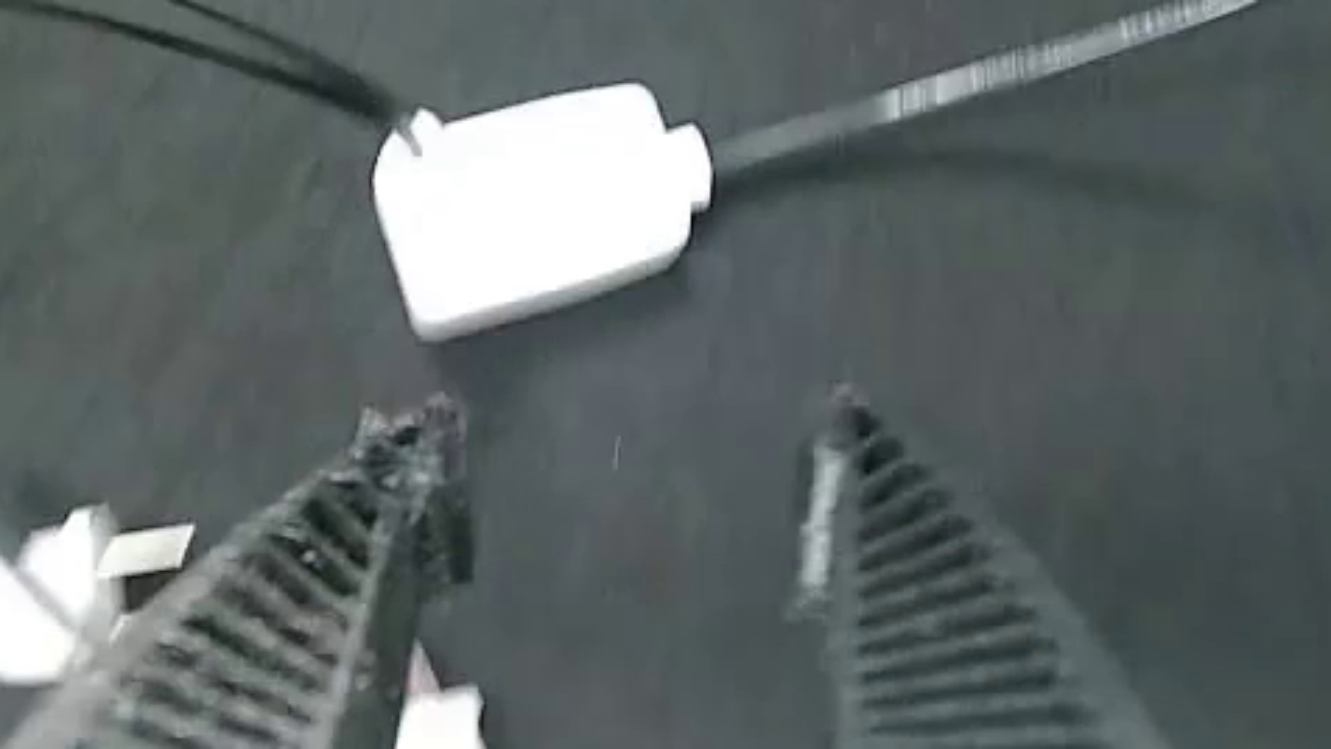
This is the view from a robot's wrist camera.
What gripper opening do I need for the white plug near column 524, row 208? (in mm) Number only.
34
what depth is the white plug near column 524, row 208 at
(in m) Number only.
0.203
